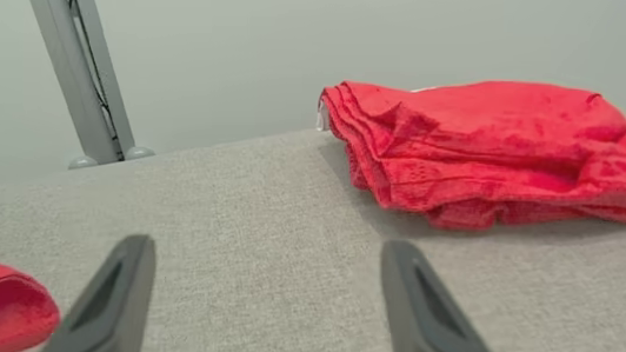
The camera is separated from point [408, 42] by sixty-eight centimetres.
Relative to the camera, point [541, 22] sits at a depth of sixty-nine centimetres.
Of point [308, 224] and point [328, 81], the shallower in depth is point [308, 224].
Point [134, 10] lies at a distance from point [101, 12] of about three centimetres.
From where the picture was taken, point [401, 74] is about sixty-nine centimetres away.
